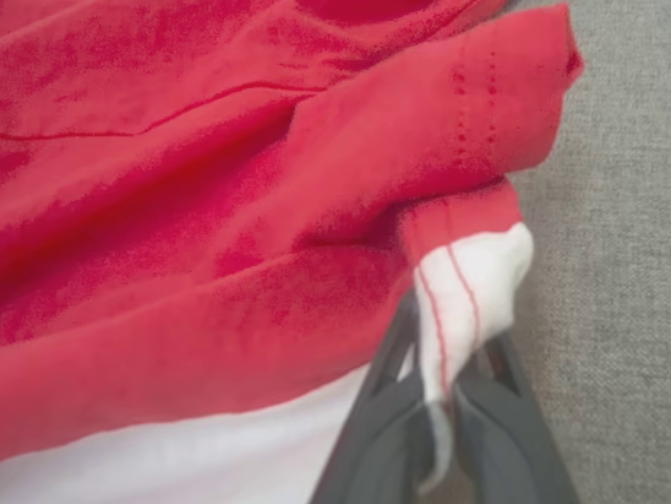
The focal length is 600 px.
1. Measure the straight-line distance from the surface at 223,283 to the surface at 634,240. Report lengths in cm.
9.1 cm
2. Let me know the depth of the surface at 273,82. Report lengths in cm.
18.4 cm
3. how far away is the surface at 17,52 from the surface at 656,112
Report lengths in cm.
18.7 cm
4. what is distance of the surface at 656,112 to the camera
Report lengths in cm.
15.5 cm
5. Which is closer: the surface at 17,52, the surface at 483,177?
The surface at 483,177
